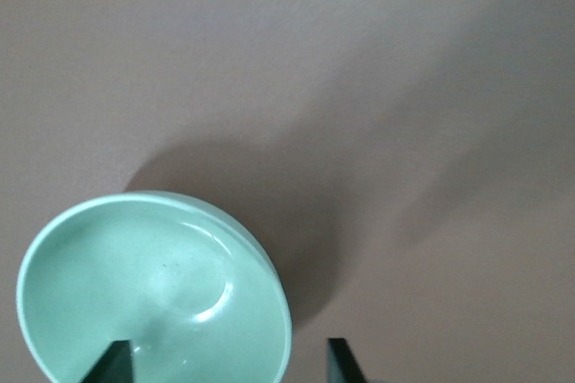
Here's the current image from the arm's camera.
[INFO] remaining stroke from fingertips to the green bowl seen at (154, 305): 2.4 inches
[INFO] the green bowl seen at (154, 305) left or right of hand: Left
